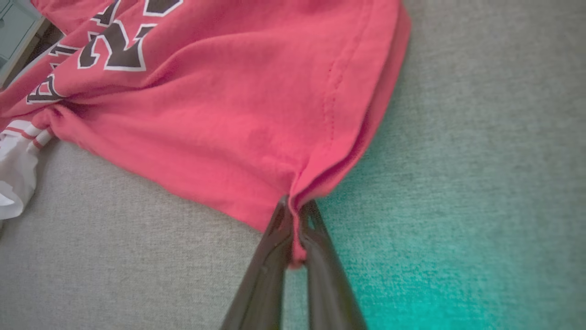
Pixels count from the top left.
Given the spot at pixel 299,199 and the spot at pixel 61,19, the farther one from the lens is the spot at pixel 61,19.
The spot at pixel 133,233 and the spot at pixel 397,305 sit about 5.8 in from each other.
Comparing the spot at pixel 133,233 with the spot at pixel 397,305, the nearer to the camera is the spot at pixel 397,305.
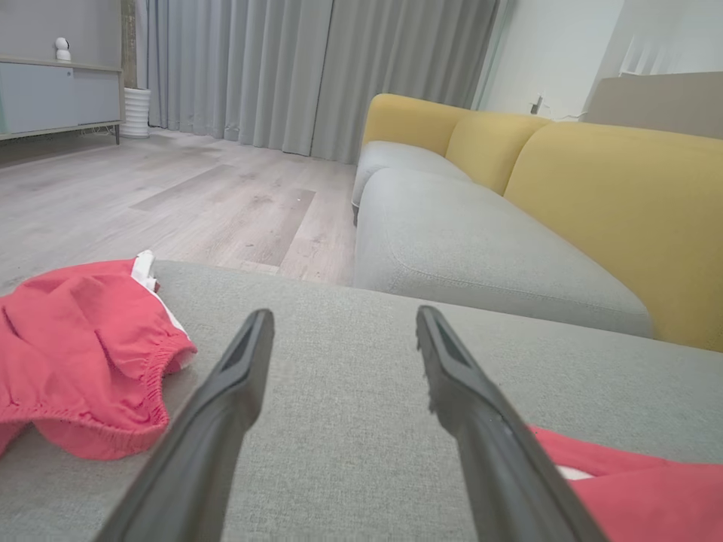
Given the spot at pixel 718,61 and the spot at pixel 474,472, the farther one from the lens is the spot at pixel 718,61.
The spot at pixel 718,61 and the spot at pixel 158,101 sit about 162.6 in from each other.
Comparing the spot at pixel 234,59 with the spot at pixel 135,73, the nearer to the camera is the spot at pixel 135,73.
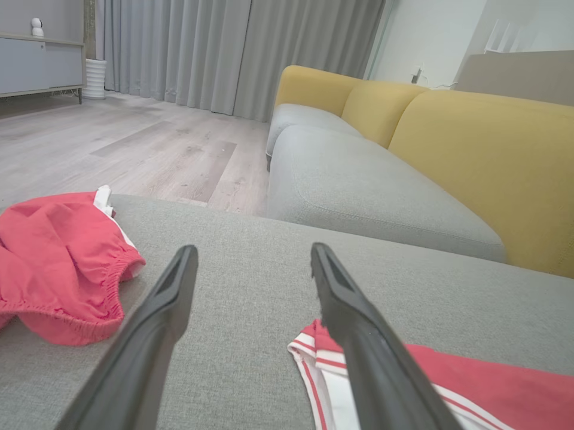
Given the spot at pixel 470,300 and the spot at pixel 104,329, the farther one from the lens is the spot at pixel 470,300.
The spot at pixel 217,318 and the spot at pixel 136,15 sit about 164.9 in from each other.
Comparing the spot at pixel 136,15 with the spot at pixel 175,146, the nearer to the camera is the spot at pixel 175,146.
